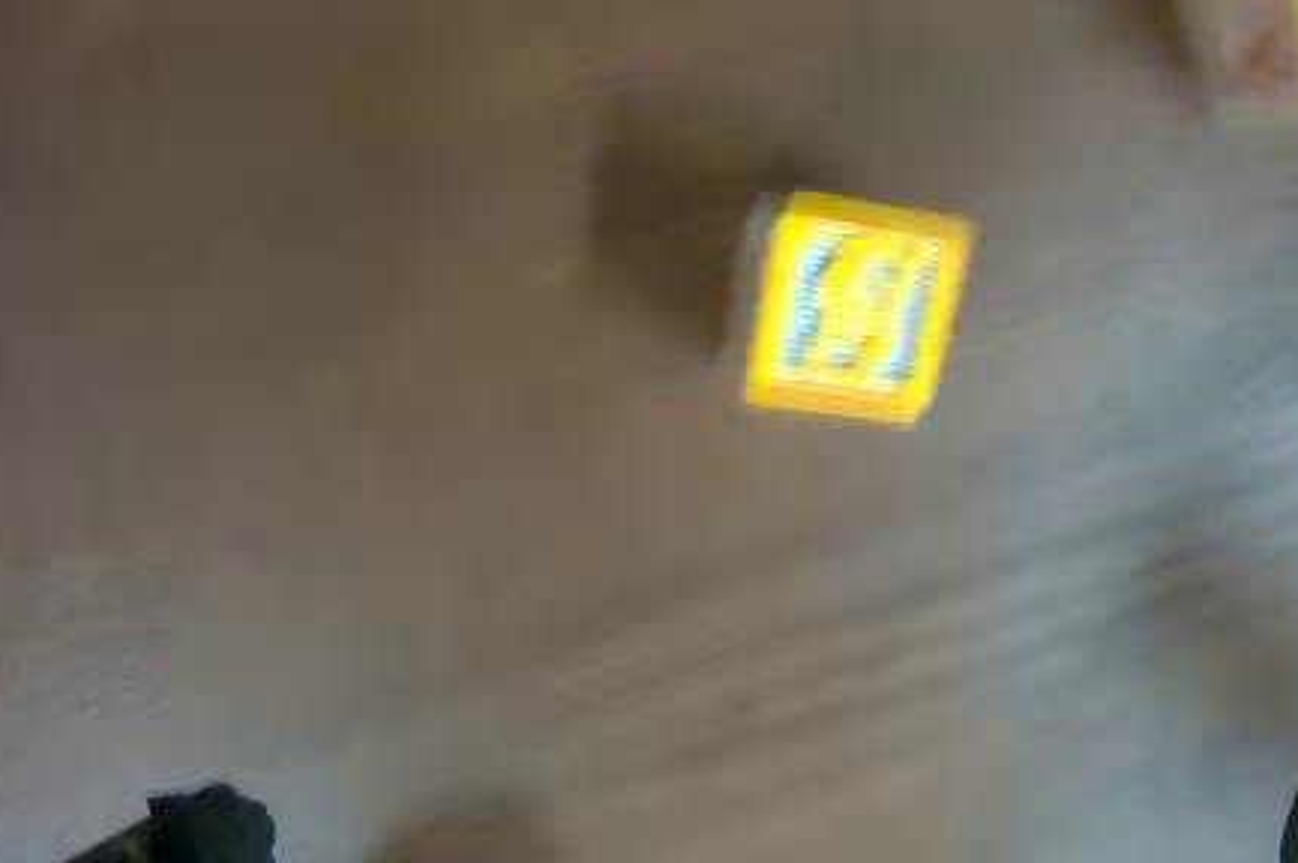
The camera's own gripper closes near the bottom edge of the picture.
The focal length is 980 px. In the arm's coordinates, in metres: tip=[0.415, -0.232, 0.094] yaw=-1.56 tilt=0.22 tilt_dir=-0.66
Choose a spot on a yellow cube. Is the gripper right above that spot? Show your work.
Yellow cube: pixel (861, 271)
Where the gripper would land: (672, 522)
Error right in the picture ≈ 0.028 m
Error up in the picture ≈ 0.051 m
Picture right, in the arm's axes = (cos(yaw), sin(yaw)) = (cos(-1.56), sin(-1.56)) = (0.011, -1.000)
Picture up, in the arm's axes = (-sin(yaw), cos(yaw)) = (1.000, 0.011)
Move = error right × picture right + error up × picture up = 0.028 × (0.011, -1.000) + 0.051 × (1.000, 0.011) = (0.051, -0.027) m
Target = tip + move = (0.415, -0.232) + (0.051, -0.027) = (0.466, -0.259) m
Length of the move = √(0.051² + (-0.027)²) = 0.058 m
Lined up (within 0.02 m)? 0.058 ≥ 0.02, so no
